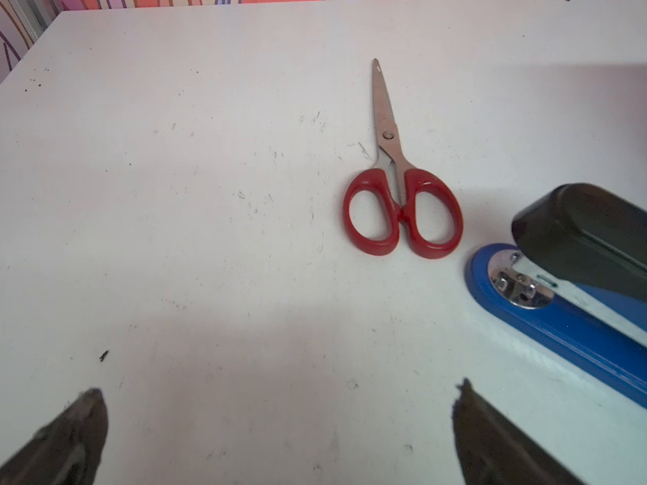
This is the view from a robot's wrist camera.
The lateral offset of the stapler @ <632, 256> from the gripper fingertips is 11.9 centimeters right.
The lateral offset of the scissors @ <400, 206> from the gripper fingertips is 7.3 centimeters right.
In the eye-in-hand camera, the up/down gap between the gripper's aim and the stapler @ <632, 256> is 2.3 centimeters up.
To be level with the stapler @ <632, 256>, the gripper must still advance 3.4 centimeters.
Measured along the approach axis, the fingertips are short of the scissors @ <400, 206> by 12.0 centimeters.
